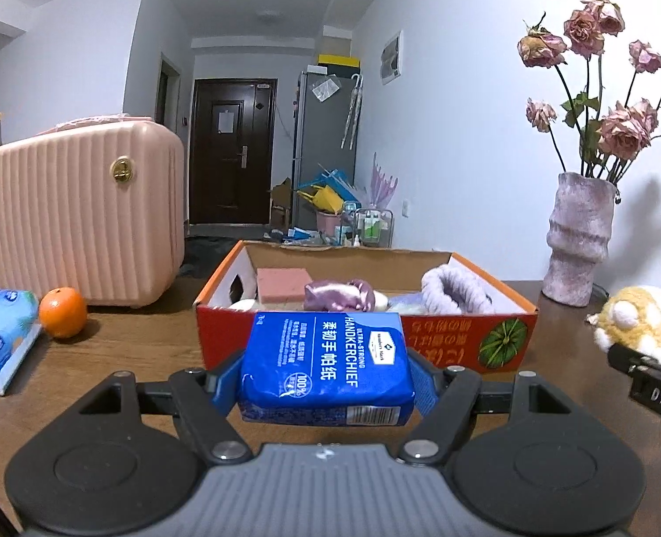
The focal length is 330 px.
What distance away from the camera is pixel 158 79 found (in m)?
2.580

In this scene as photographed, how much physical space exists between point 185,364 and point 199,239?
3.248 ft

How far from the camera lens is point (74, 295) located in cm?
29.0

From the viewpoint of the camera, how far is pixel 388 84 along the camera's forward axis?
6.661 ft

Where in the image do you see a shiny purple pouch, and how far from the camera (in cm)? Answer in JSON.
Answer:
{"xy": [339, 294], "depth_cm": 31.9}

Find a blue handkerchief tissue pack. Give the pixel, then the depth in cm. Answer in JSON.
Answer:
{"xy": [326, 365], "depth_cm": 12.6}

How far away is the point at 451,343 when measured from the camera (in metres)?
0.282

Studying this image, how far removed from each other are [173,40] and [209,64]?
42.44 inches

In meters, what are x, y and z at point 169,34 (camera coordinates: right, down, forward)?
(-1.710, -2.519, 2.544)

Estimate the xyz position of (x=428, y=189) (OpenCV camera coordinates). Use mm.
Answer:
(494, -399, 1576)

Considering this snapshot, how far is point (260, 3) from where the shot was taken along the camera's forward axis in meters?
2.591

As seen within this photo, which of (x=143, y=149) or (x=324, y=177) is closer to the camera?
(x=143, y=149)

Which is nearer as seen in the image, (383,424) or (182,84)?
(383,424)

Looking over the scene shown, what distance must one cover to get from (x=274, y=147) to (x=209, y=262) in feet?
11.918

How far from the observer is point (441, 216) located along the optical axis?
1.462 meters

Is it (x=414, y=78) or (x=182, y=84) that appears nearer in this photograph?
(x=414, y=78)

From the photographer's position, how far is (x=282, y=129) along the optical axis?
4.292 meters

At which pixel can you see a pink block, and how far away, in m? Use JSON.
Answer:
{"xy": [282, 283], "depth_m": 0.419}

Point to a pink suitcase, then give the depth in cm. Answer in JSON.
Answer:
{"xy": [86, 213], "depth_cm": 30.7}

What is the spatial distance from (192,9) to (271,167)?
2479 mm

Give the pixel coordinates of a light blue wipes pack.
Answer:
(1,332)

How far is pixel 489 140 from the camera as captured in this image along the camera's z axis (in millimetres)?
1070

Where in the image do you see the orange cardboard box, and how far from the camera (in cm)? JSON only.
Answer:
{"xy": [451, 338], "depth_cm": 27.9}
